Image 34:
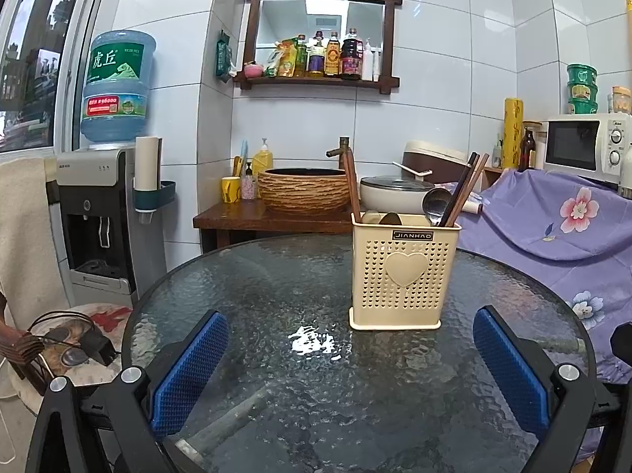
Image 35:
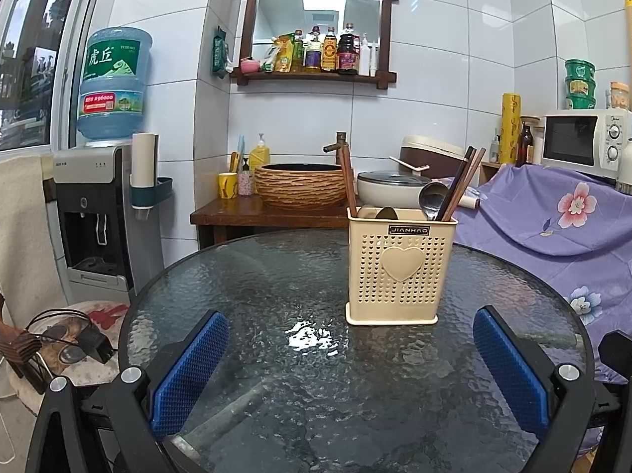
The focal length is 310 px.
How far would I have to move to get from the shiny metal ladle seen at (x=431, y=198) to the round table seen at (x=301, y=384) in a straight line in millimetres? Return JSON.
{"estimate_mm": 302}

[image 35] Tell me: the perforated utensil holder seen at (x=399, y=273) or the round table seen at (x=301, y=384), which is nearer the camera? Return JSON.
{"estimate": "round table"}

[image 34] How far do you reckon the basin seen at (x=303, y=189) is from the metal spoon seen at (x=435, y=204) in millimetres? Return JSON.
{"estimate_mm": 664}

